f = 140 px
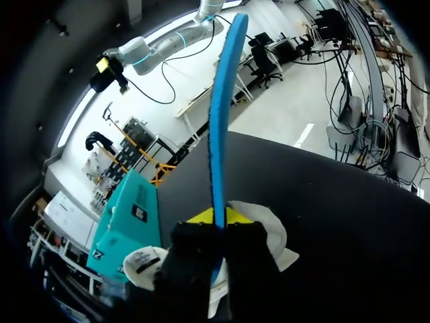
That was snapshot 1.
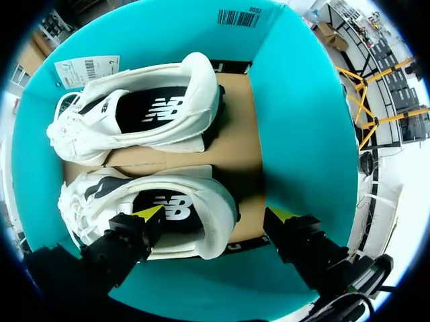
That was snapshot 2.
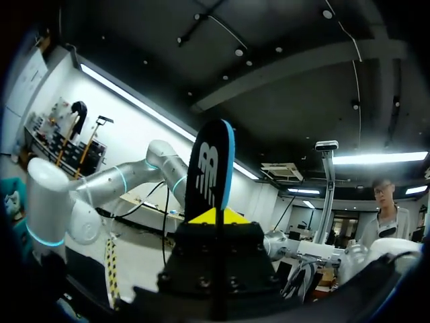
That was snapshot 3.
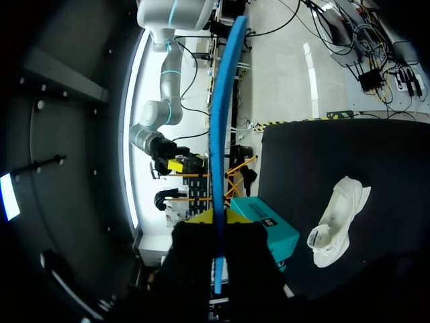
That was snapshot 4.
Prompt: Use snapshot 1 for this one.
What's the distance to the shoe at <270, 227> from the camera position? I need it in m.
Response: Close to 0.119 m.

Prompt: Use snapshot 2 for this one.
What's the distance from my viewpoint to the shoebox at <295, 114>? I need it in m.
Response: About 0.113 m from the camera.

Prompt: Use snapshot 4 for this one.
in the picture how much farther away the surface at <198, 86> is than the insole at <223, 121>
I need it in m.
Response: It's 2.878 m farther away.

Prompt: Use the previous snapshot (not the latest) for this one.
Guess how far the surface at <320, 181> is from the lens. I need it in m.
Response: Its depth is about 3.826 m.

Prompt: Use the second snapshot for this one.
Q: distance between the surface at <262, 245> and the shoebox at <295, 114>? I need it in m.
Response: Around 0.179 m.

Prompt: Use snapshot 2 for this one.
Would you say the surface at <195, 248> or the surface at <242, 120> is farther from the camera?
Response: It's the surface at <242, 120>.

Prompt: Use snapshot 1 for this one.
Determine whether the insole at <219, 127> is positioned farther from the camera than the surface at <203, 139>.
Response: Nope

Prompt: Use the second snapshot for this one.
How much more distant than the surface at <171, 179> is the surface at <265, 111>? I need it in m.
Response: Roughly 0.067 m.

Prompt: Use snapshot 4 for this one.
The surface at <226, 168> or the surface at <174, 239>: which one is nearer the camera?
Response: The closer one is the surface at <174, 239>.

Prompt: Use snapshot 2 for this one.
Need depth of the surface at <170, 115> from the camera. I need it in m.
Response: I'd say 0.151 m.

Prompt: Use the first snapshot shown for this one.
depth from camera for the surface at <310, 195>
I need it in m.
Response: About 0.185 m.

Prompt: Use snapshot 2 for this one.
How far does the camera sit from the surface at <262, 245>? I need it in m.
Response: The camera is 0.173 m from the surface at <262, 245>.

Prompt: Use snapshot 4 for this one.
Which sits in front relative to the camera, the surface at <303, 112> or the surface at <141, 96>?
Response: That would be the surface at <303, 112>.

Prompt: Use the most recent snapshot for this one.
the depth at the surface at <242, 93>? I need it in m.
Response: Looks like 2.890 m.

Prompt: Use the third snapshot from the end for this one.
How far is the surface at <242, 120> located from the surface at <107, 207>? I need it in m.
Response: Best guess: 0.200 m.

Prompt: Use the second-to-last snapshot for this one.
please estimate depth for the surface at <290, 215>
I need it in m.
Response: I'd estimate 6.222 m.

